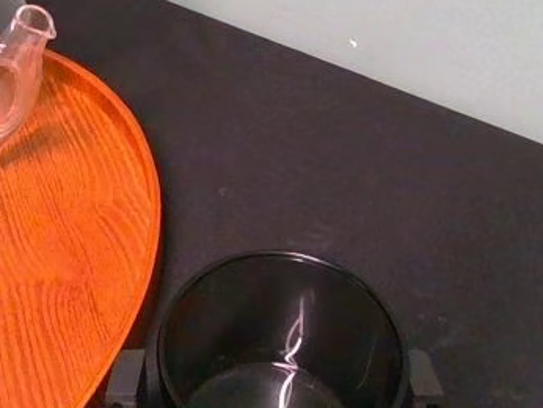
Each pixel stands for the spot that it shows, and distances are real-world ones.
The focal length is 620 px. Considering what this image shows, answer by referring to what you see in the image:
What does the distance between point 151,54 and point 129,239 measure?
170mm

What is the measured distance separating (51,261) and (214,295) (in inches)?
3.84

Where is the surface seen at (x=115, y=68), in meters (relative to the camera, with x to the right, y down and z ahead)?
(-0.097, -0.084, 0.377)

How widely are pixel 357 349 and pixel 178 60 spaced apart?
255 mm

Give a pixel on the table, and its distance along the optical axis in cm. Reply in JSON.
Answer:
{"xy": [529, 239], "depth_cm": 29.0}

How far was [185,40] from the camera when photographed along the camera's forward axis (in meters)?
0.409

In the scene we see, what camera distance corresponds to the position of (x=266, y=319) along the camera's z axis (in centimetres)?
20.2

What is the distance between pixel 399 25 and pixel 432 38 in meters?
0.021

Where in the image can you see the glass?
(278, 324)

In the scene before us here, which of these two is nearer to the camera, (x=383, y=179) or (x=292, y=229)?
(x=292, y=229)

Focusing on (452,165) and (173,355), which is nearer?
(173,355)

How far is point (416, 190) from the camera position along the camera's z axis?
310 mm

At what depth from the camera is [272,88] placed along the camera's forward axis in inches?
14.63

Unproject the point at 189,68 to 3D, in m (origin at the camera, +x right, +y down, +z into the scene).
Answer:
(-0.052, -0.085, 0.383)

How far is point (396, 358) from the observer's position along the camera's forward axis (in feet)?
0.573

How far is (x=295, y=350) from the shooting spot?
0.206 metres

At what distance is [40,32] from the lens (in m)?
0.230

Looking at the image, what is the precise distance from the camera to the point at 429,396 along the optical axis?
6.42 inches

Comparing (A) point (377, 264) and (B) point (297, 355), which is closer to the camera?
(B) point (297, 355)
